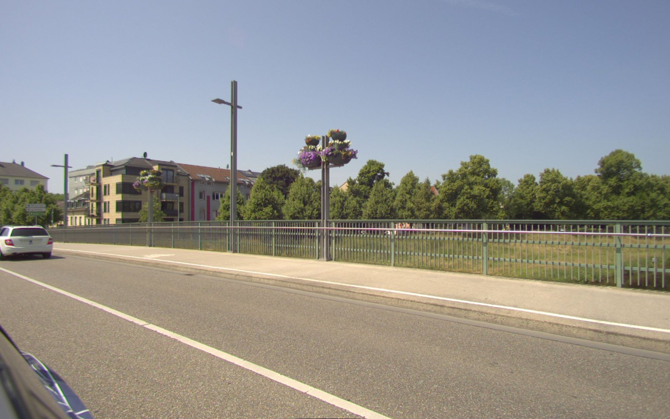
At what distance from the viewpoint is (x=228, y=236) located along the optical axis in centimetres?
1459

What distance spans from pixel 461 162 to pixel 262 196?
49280mm

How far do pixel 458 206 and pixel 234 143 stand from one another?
5907 centimetres

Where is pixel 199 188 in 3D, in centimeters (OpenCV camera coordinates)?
(-2326, -350, 6195)

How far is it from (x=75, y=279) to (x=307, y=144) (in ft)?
24.8

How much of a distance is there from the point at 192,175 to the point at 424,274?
43.4 m

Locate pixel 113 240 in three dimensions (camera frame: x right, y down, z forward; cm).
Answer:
(-1361, 195, 2195)

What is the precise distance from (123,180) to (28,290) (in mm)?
51328

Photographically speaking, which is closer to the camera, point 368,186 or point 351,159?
point 351,159

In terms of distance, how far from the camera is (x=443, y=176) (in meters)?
68.5

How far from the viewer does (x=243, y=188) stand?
70.0m

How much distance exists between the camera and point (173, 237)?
17280 mm

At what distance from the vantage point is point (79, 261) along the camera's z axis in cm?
1504

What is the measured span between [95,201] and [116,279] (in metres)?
59.4

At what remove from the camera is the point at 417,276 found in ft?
148

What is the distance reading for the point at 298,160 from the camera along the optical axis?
11.9m

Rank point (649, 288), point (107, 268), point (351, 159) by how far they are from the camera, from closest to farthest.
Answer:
point (649, 288) < point (351, 159) < point (107, 268)

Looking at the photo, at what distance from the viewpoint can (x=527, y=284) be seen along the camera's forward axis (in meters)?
38.8

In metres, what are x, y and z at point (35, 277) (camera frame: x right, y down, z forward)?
(-8.32, 1.89, 9.85)

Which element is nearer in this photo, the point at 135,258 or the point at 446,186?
the point at 135,258

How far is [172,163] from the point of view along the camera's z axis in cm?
6383

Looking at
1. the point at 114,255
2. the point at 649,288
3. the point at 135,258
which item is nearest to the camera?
the point at 649,288

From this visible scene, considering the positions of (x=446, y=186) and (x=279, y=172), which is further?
(x=446, y=186)
